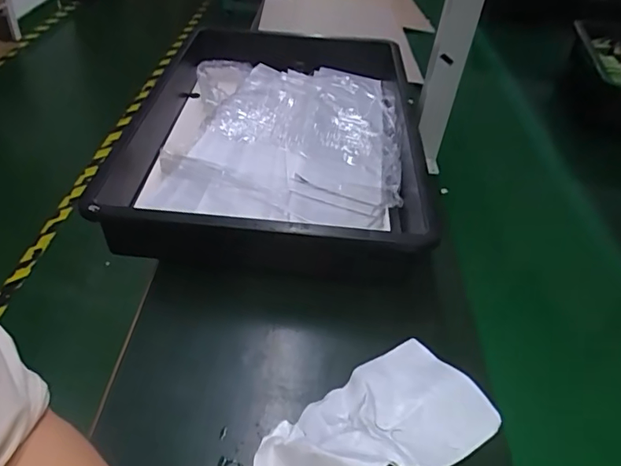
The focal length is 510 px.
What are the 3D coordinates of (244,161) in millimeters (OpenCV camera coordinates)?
(-86, -92, 653)

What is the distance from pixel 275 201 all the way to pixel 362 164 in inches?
4.93

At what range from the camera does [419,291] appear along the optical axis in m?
0.529

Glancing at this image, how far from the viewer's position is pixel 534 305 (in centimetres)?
116.8

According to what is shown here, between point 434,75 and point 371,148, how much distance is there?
17.2 centimetres

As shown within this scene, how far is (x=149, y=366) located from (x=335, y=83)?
1.615ft

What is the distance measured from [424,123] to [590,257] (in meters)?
0.488

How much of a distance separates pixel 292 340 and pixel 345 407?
0.098m

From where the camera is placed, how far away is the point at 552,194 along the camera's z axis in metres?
1.049

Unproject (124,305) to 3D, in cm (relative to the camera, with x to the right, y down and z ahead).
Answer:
(-60.8, 23.6, 162.9)

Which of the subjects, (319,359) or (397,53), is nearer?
(319,359)

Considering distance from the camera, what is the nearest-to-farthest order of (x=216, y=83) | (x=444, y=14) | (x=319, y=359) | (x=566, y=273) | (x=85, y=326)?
1. (x=319, y=359)
2. (x=444, y=14)
3. (x=216, y=83)
4. (x=566, y=273)
5. (x=85, y=326)

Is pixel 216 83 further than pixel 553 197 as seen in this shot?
No

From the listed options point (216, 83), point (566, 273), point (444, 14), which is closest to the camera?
point (444, 14)

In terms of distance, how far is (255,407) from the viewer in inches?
16.82

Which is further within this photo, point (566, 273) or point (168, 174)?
point (566, 273)

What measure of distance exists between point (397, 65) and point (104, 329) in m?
1.228

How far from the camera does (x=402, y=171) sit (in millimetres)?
683

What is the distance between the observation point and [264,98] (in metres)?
0.753

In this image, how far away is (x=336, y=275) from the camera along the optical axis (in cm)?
53.0

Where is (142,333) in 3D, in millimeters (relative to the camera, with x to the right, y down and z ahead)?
(-161, 96, 476)

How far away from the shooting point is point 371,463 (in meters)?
0.331

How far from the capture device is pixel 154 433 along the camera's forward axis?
16.34 inches
